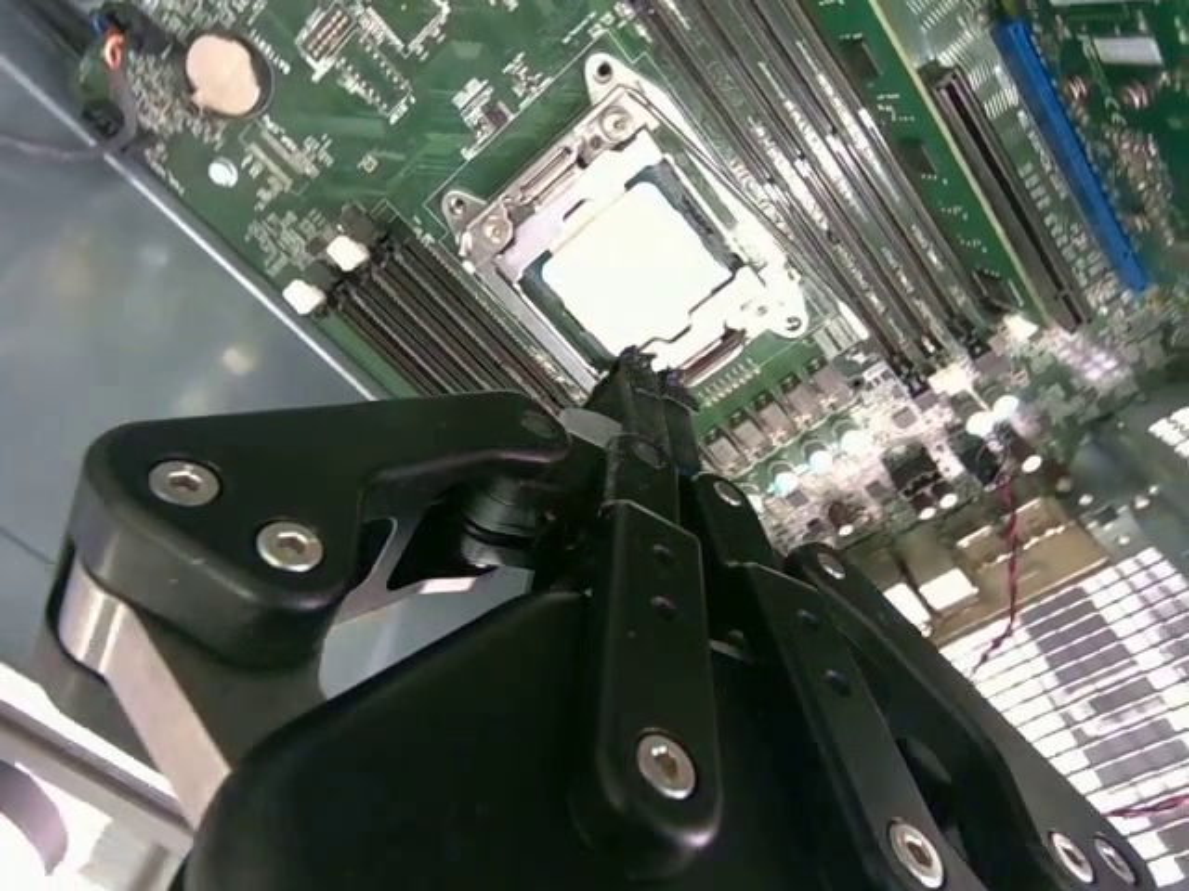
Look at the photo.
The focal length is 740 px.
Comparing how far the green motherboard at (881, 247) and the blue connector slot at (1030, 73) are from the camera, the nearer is the blue connector slot.
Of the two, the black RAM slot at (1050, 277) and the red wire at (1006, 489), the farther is the red wire.
